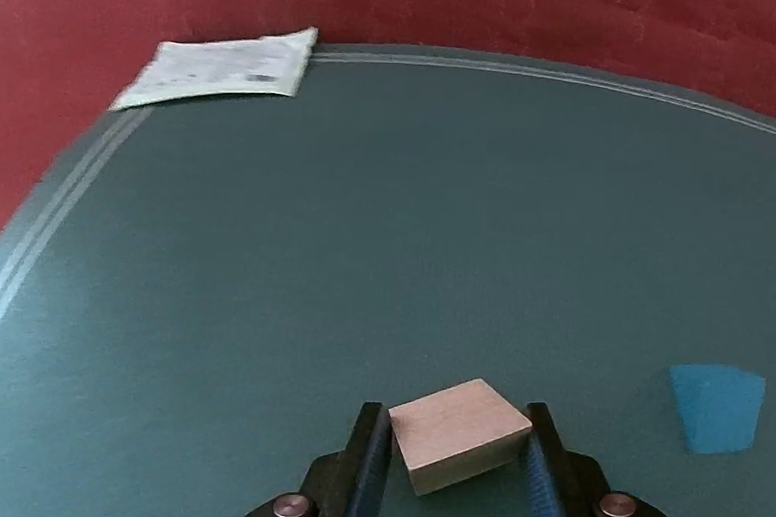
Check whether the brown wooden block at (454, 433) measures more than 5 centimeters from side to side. no
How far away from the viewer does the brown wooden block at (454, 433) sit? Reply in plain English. The range from the camera to the brown wooden block at (454, 433) is 11.1 centimeters.
